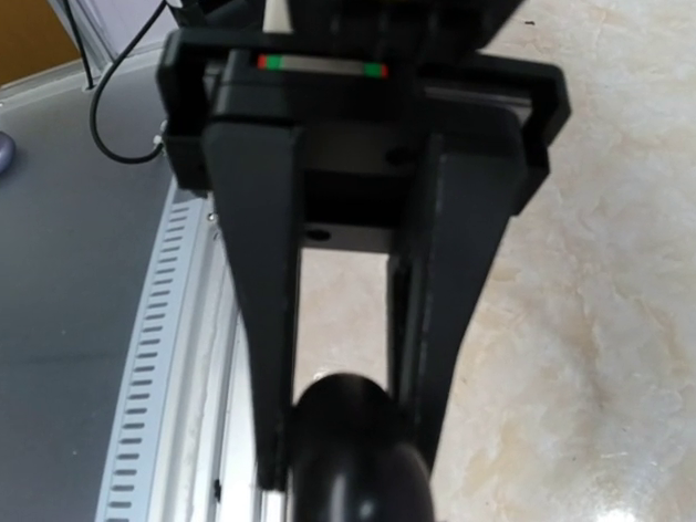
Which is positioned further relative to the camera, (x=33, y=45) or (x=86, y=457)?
(x=33, y=45)

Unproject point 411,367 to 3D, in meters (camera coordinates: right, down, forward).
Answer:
(0.013, 0.023, 0.119)

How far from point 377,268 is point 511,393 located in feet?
0.42

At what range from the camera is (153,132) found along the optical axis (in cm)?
56.6

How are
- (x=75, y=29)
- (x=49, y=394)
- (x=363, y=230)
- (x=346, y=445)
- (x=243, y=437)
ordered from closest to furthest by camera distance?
(x=346, y=445)
(x=363, y=230)
(x=243, y=437)
(x=49, y=394)
(x=75, y=29)

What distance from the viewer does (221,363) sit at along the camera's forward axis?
375mm

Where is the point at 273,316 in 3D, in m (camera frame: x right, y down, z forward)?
(-0.015, 0.011, 0.113)

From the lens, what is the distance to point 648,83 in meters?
0.44

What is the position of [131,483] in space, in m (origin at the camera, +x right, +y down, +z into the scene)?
(-0.139, 0.143, 0.334)

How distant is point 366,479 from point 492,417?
24.6cm

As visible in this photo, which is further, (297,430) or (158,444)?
(158,444)

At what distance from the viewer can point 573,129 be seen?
429 millimetres

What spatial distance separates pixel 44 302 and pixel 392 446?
1.477 ft

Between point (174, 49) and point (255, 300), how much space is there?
0.202 feet

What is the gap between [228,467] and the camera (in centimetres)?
33.0

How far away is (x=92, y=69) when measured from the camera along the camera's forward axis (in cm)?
67.8

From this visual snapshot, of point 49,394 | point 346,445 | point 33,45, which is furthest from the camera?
point 33,45

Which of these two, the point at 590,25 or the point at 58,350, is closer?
the point at 58,350

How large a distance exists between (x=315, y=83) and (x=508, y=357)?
253 mm

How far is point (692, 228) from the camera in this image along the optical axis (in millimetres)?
351

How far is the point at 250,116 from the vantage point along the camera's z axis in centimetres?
11.6

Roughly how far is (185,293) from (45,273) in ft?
0.52

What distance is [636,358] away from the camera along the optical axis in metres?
0.31
